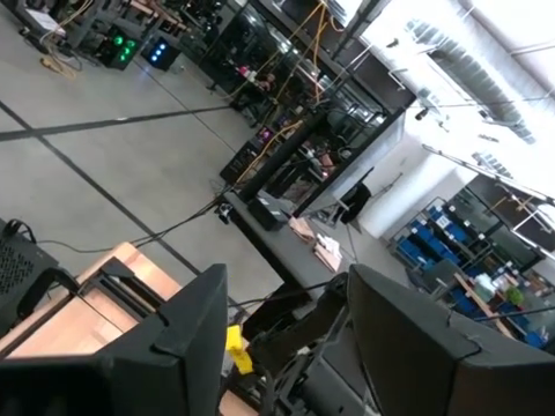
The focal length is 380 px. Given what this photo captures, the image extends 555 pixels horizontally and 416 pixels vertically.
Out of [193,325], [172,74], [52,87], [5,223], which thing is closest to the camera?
[193,325]

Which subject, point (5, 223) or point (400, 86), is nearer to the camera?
point (5, 223)

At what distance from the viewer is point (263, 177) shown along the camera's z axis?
4.193 feet

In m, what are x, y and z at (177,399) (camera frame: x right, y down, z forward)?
(-0.015, 0.029, 0.055)

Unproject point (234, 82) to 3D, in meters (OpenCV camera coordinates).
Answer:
(-0.608, -1.733, 5.165)

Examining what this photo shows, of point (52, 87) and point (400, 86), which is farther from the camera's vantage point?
point (400, 86)

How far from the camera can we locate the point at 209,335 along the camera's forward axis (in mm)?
74

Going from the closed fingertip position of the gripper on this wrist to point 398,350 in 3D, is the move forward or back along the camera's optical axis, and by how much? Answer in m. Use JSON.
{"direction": "back", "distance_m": 0.032}

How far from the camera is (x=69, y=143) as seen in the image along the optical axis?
8.693ft

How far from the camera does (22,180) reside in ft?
6.672

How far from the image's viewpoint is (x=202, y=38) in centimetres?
505.9

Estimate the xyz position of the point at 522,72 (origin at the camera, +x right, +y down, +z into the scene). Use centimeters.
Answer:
(241.9, -134.8, 384.7)

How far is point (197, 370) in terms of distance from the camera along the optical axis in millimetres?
65

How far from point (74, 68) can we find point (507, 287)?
545.7cm

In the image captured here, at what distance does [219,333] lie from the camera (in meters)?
0.083

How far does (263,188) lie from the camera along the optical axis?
4.481ft

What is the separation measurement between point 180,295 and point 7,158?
8.346 feet

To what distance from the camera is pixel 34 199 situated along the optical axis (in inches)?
78.51

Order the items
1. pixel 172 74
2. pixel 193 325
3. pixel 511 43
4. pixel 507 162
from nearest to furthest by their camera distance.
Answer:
1. pixel 193 325
2. pixel 511 43
3. pixel 507 162
4. pixel 172 74

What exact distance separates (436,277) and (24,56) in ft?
16.326

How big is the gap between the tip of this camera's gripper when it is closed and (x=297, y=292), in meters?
0.950

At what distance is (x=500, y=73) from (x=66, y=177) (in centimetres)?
404.5

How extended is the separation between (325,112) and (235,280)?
1876 mm

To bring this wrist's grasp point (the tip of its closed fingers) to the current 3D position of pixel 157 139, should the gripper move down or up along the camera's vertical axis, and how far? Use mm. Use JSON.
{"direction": "up", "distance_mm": 750}

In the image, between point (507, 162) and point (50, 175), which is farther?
point (507, 162)

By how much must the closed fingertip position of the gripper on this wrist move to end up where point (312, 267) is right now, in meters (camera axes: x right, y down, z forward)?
(0.108, 0.172, 1.106)

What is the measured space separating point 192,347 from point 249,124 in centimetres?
541.9
